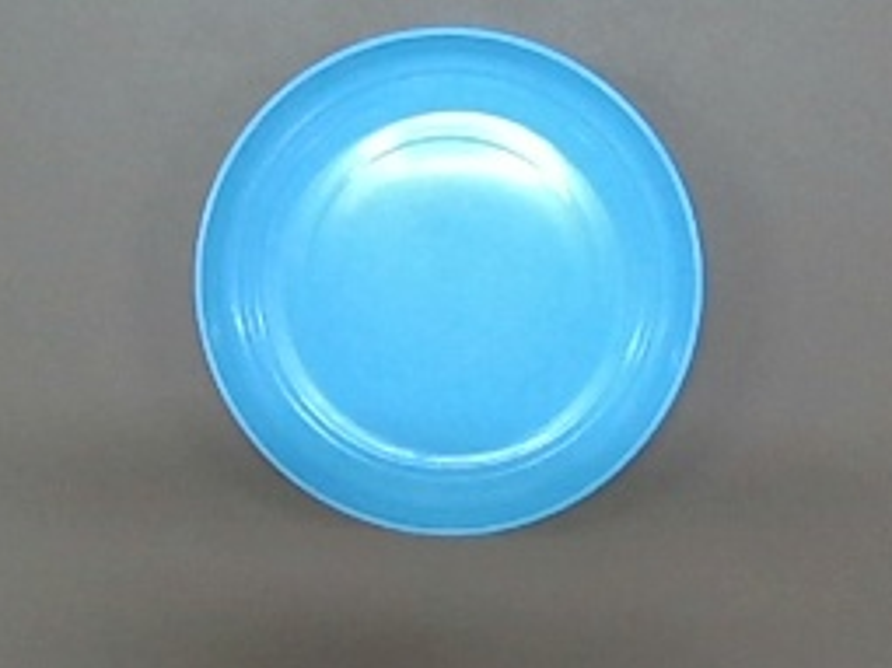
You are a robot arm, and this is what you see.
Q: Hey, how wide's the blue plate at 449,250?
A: 19.6 centimeters
